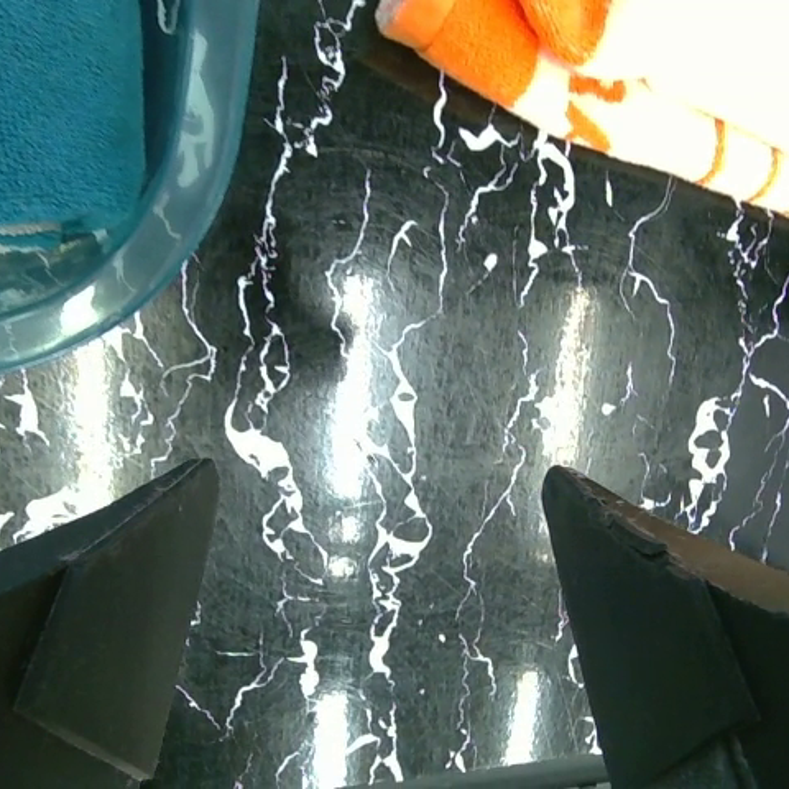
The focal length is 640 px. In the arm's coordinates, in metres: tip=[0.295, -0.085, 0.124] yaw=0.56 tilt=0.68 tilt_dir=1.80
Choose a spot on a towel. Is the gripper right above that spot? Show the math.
Towel: pixel (768, 102)
Going straight down, the gripper lands at: (310, 385)
Gap right in the image ≈ 0.182 m
Gap up in the image ≈ 0.114 m
Image right, in the arm's axes = (cos(yaw), sin(yaw)) = (cos(0.56), sin(0.56)) = (0.847, 0.531)
Image up, in the arm's axes = (-sin(yaw), cos(yaw)) = (-0.531, 0.847)
Move = gap right × image right + gap up × image up = 0.182 × (0.847, 0.531) + 0.114 × (-0.531, 0.847) = (0.094, 0.193) m
Goal = tip + move = (0.295, -0.085) + (0.094, 0.193) = (0.389, 0.108) m
Distance to move = √(0.094² + 0.193²) = 0.215 m
Lined up (within 0.02 m)? 0.215 ≥ 0.02, so no
